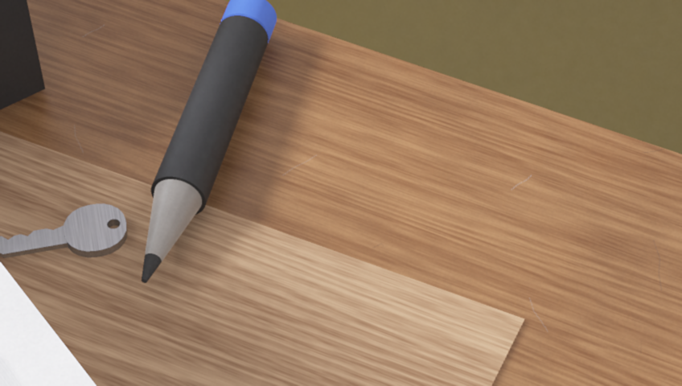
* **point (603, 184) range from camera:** 481 mm.
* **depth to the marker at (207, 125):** 475 mm.
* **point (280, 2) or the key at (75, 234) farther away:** Point (280, 2).
